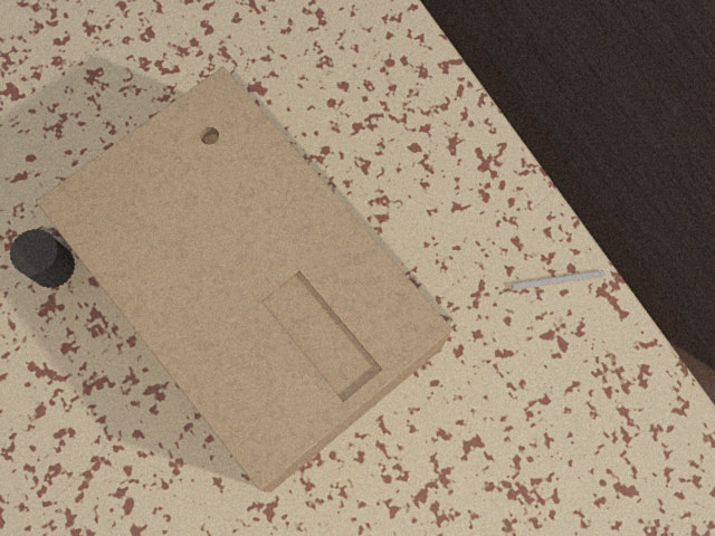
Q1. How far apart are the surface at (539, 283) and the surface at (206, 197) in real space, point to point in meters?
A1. 0.17 metres

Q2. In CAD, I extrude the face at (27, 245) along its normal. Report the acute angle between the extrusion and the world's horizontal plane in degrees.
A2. 90°

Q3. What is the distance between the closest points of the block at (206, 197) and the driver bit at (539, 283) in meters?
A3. 0.05 metres

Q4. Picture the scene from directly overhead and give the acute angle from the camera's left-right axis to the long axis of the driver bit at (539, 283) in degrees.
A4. 8°

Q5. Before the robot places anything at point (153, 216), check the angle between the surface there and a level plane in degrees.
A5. 0°

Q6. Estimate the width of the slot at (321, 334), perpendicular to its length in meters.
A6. 0.02 metres

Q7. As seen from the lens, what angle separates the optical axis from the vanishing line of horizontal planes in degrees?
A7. 75°

